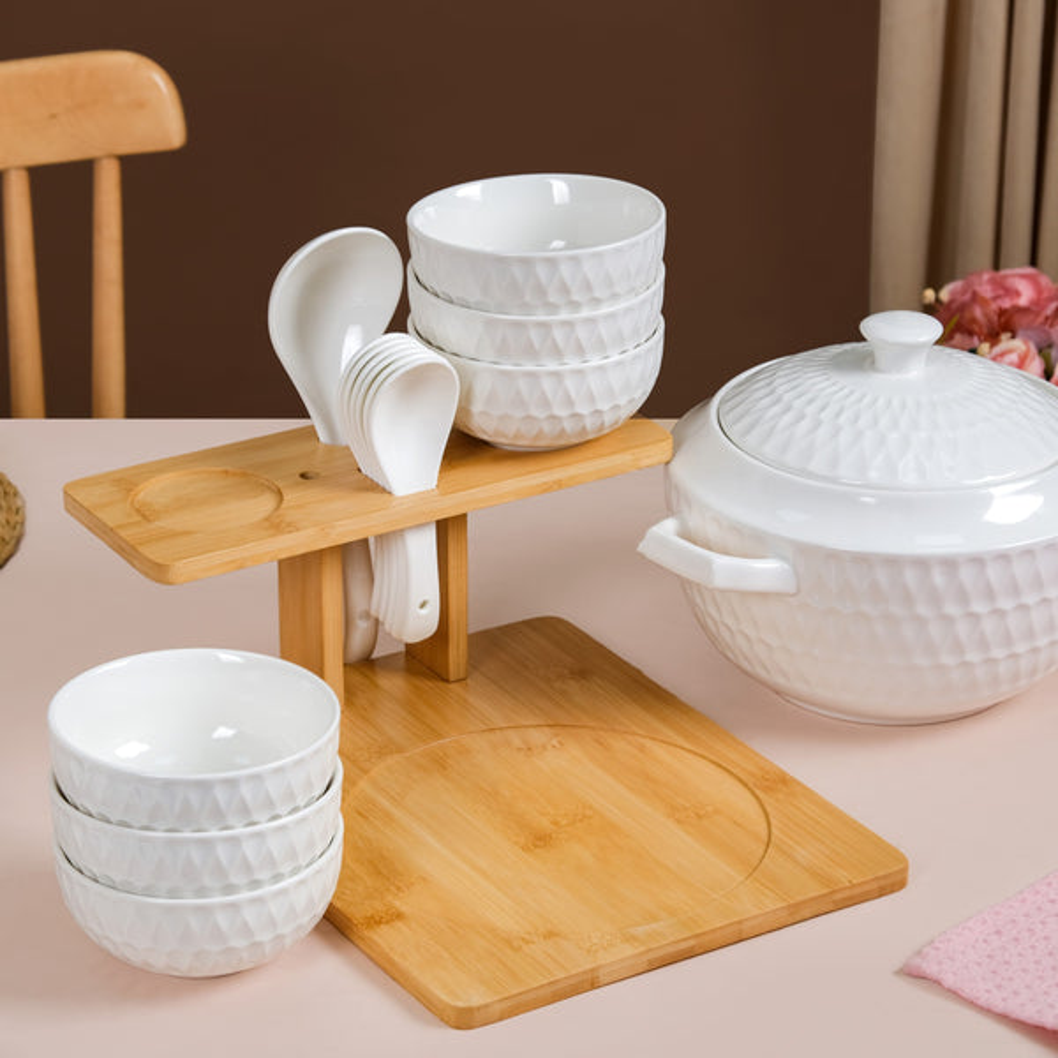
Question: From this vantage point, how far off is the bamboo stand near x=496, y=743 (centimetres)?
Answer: 138.2

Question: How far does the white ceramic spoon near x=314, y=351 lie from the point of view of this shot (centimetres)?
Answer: 138.5

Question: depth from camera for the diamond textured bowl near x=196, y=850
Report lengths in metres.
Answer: 1.151

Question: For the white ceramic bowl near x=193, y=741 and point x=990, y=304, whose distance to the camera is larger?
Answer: point x=990, y=304

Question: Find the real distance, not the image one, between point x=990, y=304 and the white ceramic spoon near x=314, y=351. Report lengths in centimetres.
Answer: 42.1

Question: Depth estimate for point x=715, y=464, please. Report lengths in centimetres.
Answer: 136.6

